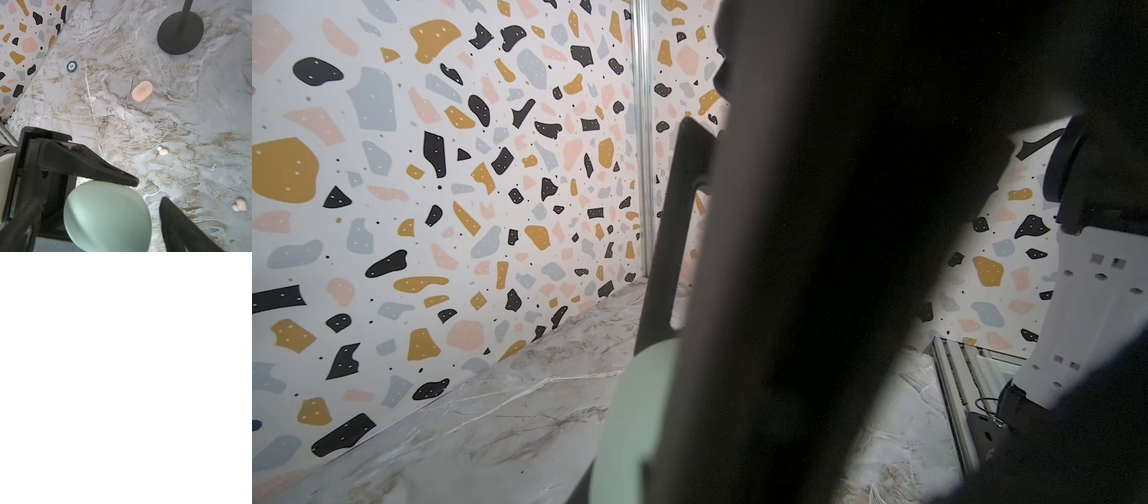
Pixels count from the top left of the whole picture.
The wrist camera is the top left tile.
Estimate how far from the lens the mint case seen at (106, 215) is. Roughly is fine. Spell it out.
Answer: nine centimetres
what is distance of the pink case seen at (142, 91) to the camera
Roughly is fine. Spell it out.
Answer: forty centimetres
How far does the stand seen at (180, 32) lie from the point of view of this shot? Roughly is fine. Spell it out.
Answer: forty-two centimetres
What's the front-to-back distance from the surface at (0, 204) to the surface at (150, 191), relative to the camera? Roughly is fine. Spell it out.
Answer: twenty-nine centimetres
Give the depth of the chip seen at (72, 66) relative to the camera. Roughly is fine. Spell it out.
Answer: forty-seven centimetres
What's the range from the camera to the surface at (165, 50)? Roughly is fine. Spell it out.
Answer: forty-three centimetres
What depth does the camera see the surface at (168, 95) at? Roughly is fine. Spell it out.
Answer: forty-two centimetres
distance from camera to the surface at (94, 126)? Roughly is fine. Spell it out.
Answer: forty-three centimetres
